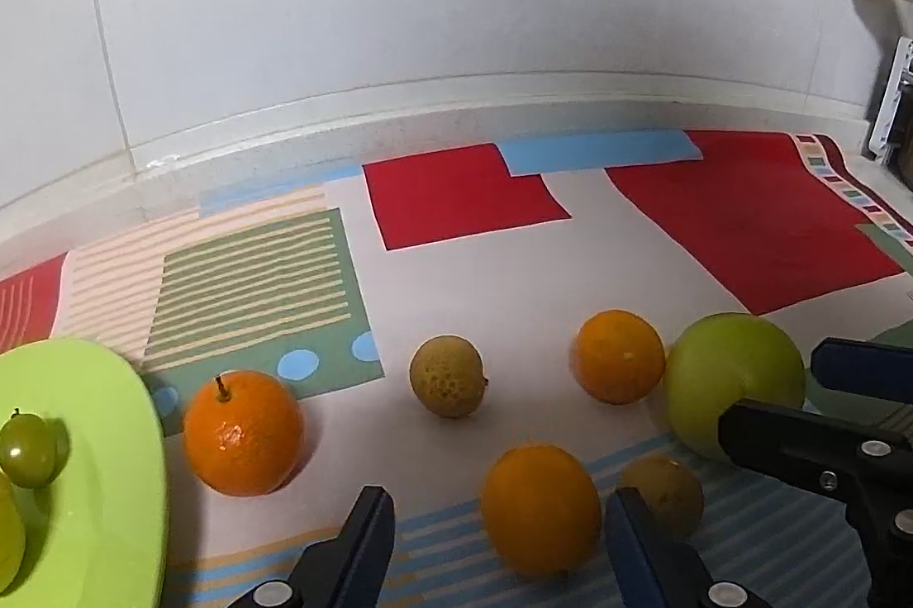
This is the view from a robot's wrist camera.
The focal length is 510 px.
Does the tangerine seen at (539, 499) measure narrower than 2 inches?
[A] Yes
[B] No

[A] Yes

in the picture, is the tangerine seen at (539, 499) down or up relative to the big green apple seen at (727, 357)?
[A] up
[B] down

[B] down

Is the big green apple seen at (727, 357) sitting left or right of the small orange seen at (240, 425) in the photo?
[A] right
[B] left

[A] right

